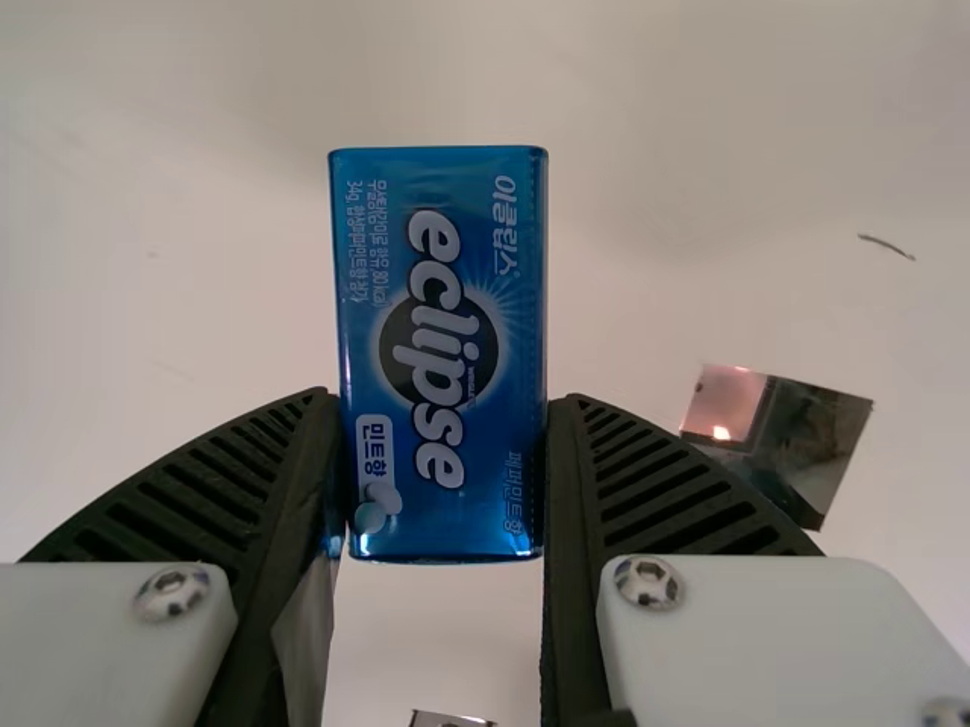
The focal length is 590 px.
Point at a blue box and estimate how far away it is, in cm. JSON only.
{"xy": [440, 226], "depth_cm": 10.4}
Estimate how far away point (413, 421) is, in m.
0.11
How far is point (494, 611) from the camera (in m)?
0.25
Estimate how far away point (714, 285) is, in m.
0.22
